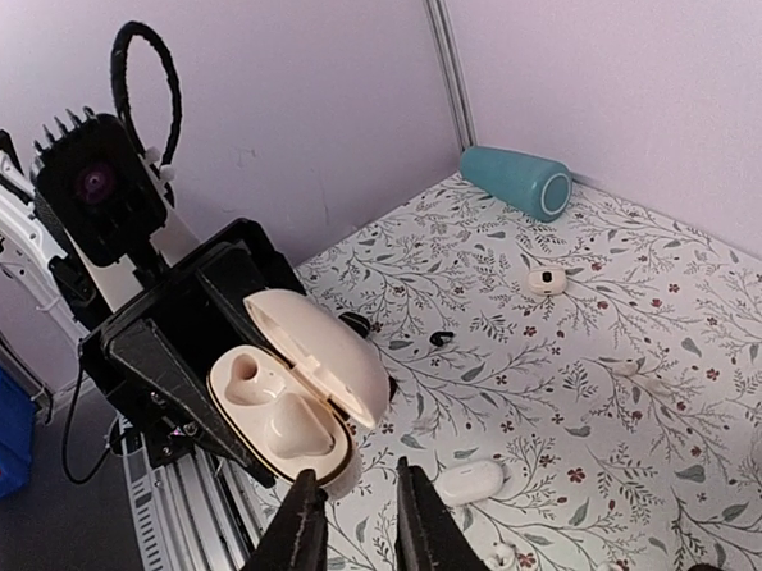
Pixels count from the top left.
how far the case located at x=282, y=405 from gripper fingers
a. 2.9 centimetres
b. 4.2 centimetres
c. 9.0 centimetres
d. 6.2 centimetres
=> a
